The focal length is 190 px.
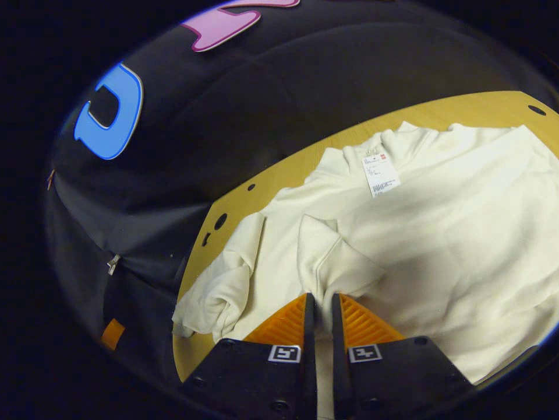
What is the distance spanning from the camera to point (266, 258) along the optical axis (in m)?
0.252

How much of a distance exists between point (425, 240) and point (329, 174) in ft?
0.589

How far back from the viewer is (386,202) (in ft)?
0.578

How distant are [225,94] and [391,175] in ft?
1.009

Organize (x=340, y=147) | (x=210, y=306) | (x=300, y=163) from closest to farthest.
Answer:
1. (x=210, y=306)
2. (x=340, y=147)
3. (x=300, y=163)

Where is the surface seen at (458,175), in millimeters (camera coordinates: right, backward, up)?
(184, -125, 45)

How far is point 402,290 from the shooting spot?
108 mm

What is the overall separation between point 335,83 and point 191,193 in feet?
1.672

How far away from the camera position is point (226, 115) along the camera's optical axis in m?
0.308

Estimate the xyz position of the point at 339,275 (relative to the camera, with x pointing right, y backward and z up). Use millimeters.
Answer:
(47, -137, -61)

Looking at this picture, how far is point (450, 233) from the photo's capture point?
104mm

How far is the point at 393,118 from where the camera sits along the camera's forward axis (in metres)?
0.277

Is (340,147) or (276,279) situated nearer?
(276,279)

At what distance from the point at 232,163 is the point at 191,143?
4.91 inches

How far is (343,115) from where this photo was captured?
32.1cm

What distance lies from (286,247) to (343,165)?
0.533 ft

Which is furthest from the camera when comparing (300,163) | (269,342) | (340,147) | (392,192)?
(300,163)

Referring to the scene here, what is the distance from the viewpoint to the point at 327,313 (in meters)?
0.116

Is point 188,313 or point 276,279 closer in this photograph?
point 276,279

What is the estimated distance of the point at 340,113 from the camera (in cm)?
31.6

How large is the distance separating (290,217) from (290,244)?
53 mm

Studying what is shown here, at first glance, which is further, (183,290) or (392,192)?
(183,290)

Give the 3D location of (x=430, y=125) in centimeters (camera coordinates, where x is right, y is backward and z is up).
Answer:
(24.2, -20.4, 16.8)
